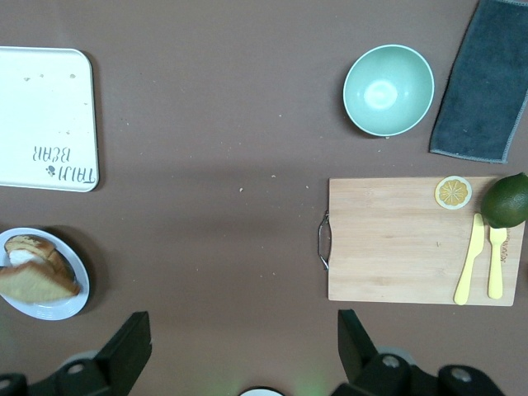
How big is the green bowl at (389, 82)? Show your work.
True size ≈ 13.2 cm
Edges: (358, 59), (419, 121)
Size in the image = √((419 - 358)² + (121 - 59)²) = 87 px
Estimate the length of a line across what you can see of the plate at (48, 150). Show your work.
True size ≈ 26.8 cm
Edges: (49, 48), (49, 188)
Size in the image = 188 - 48 = 140 px
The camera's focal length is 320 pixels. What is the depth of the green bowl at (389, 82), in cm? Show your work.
Distance from the camera = focal length × true size / size in the image = 320 × 13.2 / 87 = 48.6 cm
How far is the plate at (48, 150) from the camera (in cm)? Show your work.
Distance from the camera = focal length × true size / size in the image = 320 × 26.8 / 140 = 61.3 cm
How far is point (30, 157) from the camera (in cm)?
64.0
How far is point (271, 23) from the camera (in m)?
0.528
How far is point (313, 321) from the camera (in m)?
0.638
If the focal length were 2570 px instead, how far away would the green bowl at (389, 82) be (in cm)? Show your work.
Distance from the camera = focal length × true size / size in the image = 2570 × 13.2 / 87 = 389.9 cm
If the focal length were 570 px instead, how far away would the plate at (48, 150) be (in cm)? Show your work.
Distance from the camera = focal length × true size / size in the image = 570 × 26.8 / 140 = 109.1 cm
